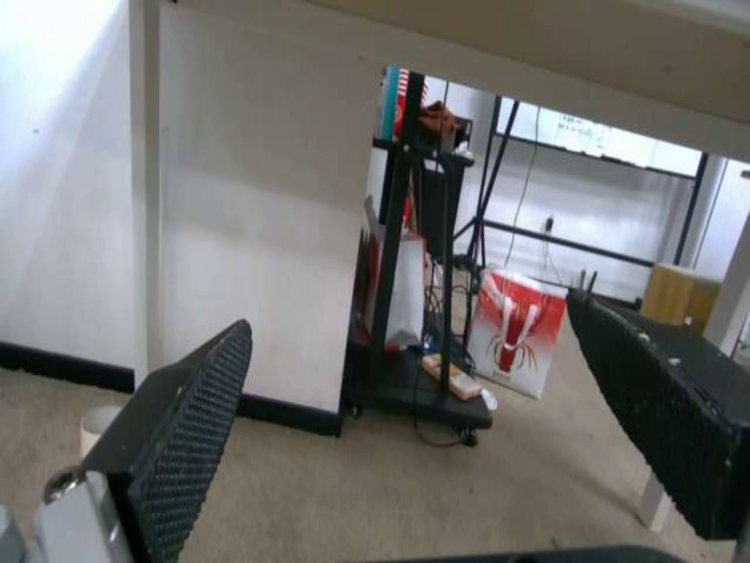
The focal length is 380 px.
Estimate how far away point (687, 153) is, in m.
2.613
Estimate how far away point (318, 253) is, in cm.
86.3
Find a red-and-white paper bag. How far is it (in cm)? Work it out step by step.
Pixel: (519, 329)
Endpoints: (473, 320), (555, 343)
Apparent size = sqrt((555 - 473)**2 + (343 - 320)**2) = 85 px
Physical size ~ 28.9 cm
Depth = focal length * physical size / apparent size = 380 * 28.9 / 85 = 129.2 cm
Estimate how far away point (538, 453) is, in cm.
109.5
